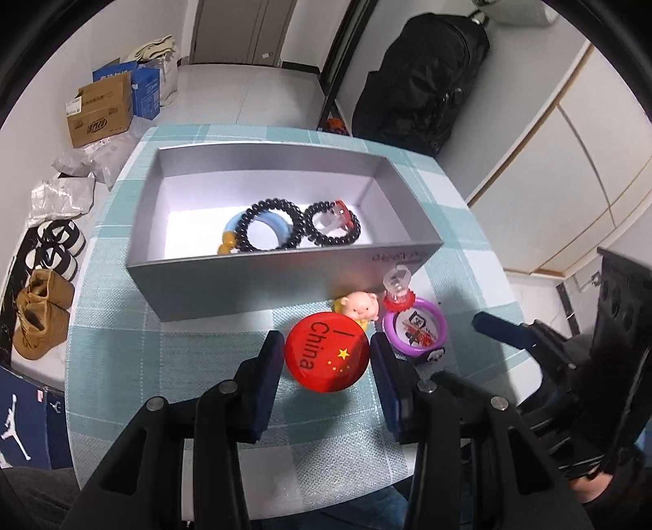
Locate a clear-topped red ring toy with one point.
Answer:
(397, 294)

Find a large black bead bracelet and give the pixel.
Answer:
(271,224)

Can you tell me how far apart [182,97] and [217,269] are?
165.2 centimetres

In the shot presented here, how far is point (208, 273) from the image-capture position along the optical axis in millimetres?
105

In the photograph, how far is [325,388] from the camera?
0.110m

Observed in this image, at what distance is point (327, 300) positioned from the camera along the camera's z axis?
17.6 centimetres

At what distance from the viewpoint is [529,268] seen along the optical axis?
0.859 m

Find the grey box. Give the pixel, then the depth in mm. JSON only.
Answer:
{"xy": [245, 285], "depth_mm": 124}

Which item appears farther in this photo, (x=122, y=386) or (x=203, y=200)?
(x=203, y=200)

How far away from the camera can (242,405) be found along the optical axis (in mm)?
70

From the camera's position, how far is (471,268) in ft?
0.809

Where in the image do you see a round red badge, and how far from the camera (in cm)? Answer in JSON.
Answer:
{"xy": [327, 352], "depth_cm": 11.7}

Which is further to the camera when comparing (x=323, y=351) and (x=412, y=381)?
(x=323, y=351)

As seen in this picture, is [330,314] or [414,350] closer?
[330,314]

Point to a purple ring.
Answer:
(414, 330)

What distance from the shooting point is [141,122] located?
2.249 ft

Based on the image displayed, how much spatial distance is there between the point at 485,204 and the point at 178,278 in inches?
23.49

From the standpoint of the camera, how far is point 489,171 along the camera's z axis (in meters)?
0.385

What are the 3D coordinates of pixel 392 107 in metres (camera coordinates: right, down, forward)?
(0.142, -0.365, 0.432)

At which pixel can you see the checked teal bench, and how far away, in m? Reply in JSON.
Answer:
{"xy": [163, 367], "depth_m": 0.119}

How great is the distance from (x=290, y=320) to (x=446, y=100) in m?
0.502

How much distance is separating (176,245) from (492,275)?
1.072 ft

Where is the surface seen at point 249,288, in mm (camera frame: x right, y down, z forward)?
(-40, 5, 127)
